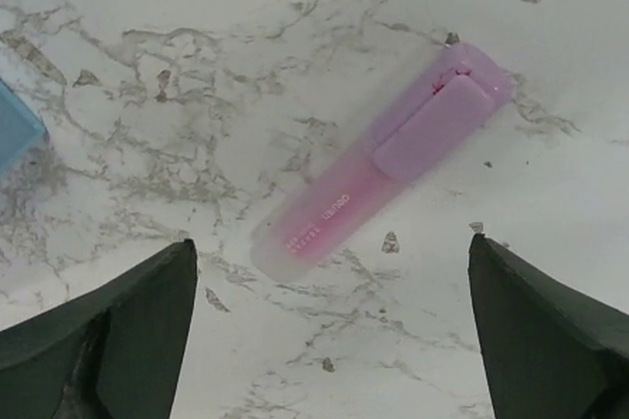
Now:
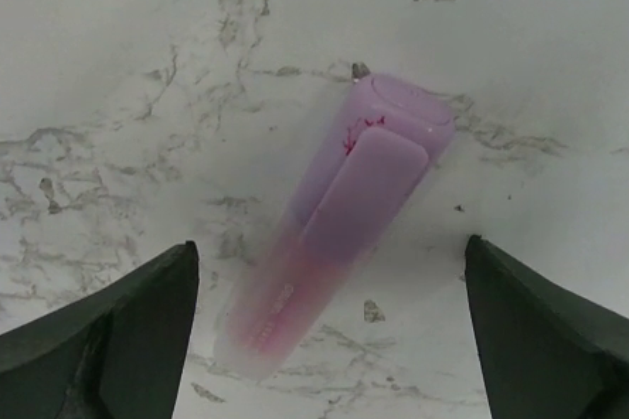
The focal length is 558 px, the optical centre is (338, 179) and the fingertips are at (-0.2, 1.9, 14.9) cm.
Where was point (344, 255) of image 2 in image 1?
[402, 176]
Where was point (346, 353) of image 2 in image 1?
[355, 279]
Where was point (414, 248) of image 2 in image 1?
[444, 192]
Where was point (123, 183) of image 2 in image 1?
[231, 88]
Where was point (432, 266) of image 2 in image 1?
[453, 211]
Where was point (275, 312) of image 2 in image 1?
[325, 217]
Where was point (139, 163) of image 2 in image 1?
[252, 74]
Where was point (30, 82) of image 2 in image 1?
out of view
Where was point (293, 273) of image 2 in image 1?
[354, 185]
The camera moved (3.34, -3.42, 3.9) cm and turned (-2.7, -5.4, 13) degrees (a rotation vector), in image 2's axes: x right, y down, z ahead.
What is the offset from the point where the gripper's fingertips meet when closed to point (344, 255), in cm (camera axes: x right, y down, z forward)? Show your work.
Match in image 1: (402, 176)
Lens distortion: small
Corrected for the turn = (402, 176) rotated by (2.7, 5.4, -13) degrees = (450, 129)
Disparity in y = 129 - 255 = -126 px
Pixels from centre = 129 - 179 = -50 px
Depth = (focal length * move down - pixels from centre * move ahead) / disparity = (558 * (-3.42) - (-50) * 3.9) / (-126) = (-1908.36 - (-195)) / (-126) = -1713.36 / (-126) = 13.6 cm
Right of the camera = (x - centre x) * depth / focal length = (344 - 338) * 13.6 / 558 = 0.1 cm
Down from the camera = (y - centre y) * depth / focal length = (255 - 179) * 13.6 / 558 = 1.9 cm
Offset = (right, down, depth) - fingertips = (0.1, 1.9, 13.6) - (-0.2, 1.9, 14.9) = (0.3, 0.0, -1.3) cm
If I closed now, would that point be between the fingertips? yes
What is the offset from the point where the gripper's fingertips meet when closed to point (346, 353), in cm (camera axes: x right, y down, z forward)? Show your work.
Match in image 1: (355, 279)
Lens distortion: small
Corrected for the turn = (355, 279) rotated by (2.7, 5.4, -13) degrees = (426, 241)
Disparity in y = 241 - 353 = -112 px
Pixels from centre = 241 - 179 = 62 px
Depth = (focal length * move down - pixels from centre * move ahead) / disparity = (558 * (-3.42) - 62 * 3.9) / (-112) = (-1908.36 - 241.8) / (-112) = -2150.16 / (-112) = 19.2 cm
Right of the camera = (x - centre x) * depth / focal length = (346 - 338) * 19.2 / 558 = 0.3 cm
Down from the camera = (y - centre y) * depth / focal length = (353 - 179) * 19.2 / 558 = 6.0 cm
Offset = (right, down, depth) - fingertips = (0.3, 6.0, 19.2) - (-0.2, 1.9, 14.9) = (0.5, 4.1, 4.3) cm
If I closed now, would that point be between the fingertips? no
